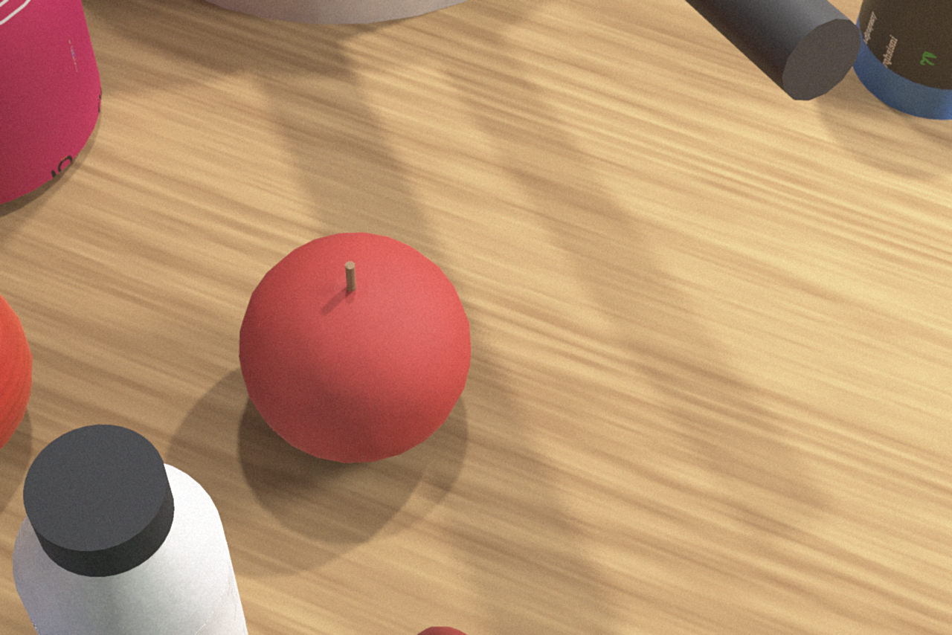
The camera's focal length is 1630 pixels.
Question: Range to the bottle at column 121, row 543?
Answer: It's roughly 337 mm from the lens.

Question: distance camera the spot at pixel column 30, row 40
Answer: I'd say 465 mm.

Question: How far does the camera sit from the spot at pixel column 917, row 97?
Answer: Somewhere near 533 mm.

Question: From the camera, how far is the spot at pixel column 195, row 121?
Answer: The spot at pixel column 195, row 121 sits about 531 mm away.

Question: If I drew a straight line from the bottle at column 121, row 543 to the spot at pixel column 917, row 97, how long would it be?
Answer: It comes to 316 mm.

